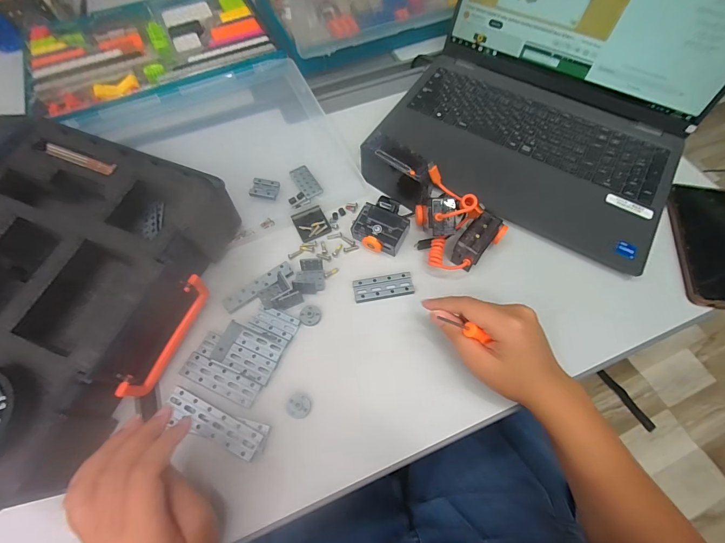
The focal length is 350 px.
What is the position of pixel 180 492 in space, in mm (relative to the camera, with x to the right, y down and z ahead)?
(-125, 152, 238)

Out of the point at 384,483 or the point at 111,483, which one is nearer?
the point at 111,483

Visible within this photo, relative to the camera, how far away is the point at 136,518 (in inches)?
8.42

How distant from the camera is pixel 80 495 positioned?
8.62 inches

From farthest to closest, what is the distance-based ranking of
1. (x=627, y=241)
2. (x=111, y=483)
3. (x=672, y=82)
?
(x=672, y=82) → (x=627, y=241) → (x=111, y=483)

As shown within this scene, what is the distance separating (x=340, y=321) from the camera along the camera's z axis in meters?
0.360

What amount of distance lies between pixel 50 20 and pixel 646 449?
1492 mm

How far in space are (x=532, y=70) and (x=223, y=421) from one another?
1.960ft

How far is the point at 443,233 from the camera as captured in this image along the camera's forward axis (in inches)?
14.17

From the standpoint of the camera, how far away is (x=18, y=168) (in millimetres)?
356

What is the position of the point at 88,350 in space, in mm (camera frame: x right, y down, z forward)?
(-226, 65, 286)

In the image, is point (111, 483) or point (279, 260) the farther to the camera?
point (279, 260)

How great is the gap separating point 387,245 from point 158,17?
56.0cm

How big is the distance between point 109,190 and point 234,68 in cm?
27.9

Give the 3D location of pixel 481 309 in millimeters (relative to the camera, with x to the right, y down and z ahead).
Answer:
(100, 31, 290)

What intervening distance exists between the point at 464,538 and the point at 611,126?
55.2 cm

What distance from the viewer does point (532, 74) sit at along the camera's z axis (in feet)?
1.661

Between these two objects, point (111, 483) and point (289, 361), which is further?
point (289, 361)

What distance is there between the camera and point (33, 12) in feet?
1.875

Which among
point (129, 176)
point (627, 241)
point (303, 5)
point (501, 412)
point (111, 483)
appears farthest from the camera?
point (303, 5)

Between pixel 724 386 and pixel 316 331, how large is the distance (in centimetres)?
115.0

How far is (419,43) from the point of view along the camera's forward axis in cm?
55.8

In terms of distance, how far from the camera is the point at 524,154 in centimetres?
44.6
